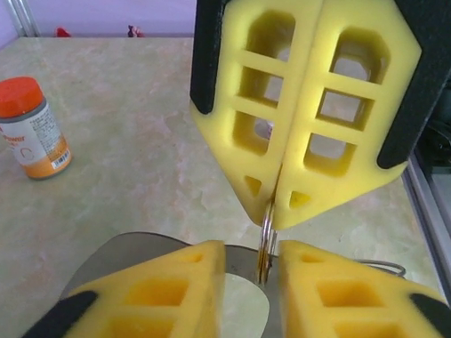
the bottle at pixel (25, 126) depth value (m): 0.358
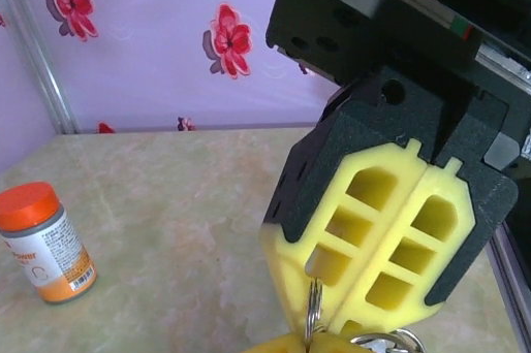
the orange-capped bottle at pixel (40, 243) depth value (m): 0.351
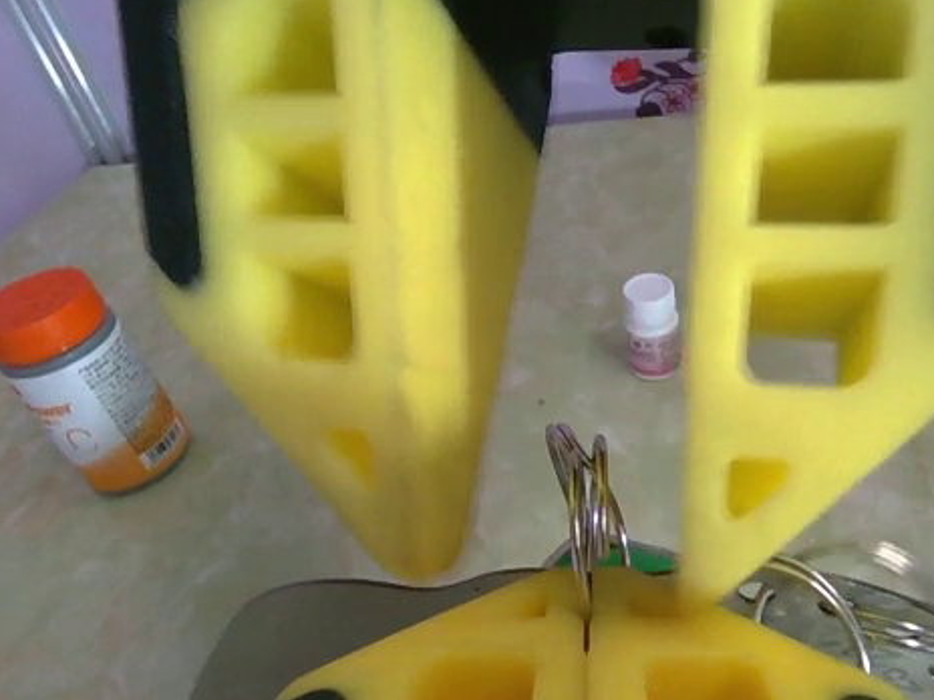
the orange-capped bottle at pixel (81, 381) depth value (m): 0.361
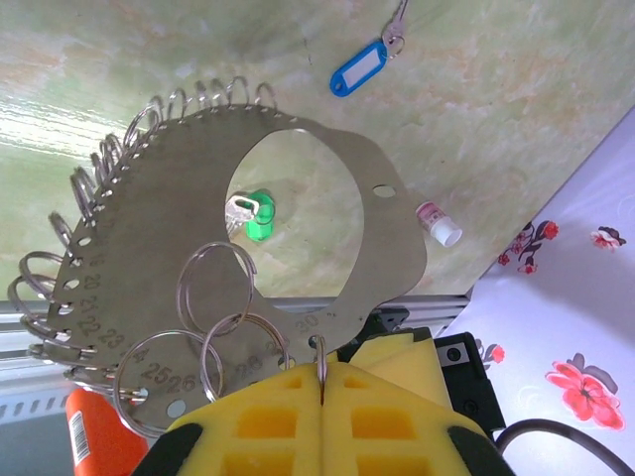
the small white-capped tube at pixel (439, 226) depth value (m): 0.420
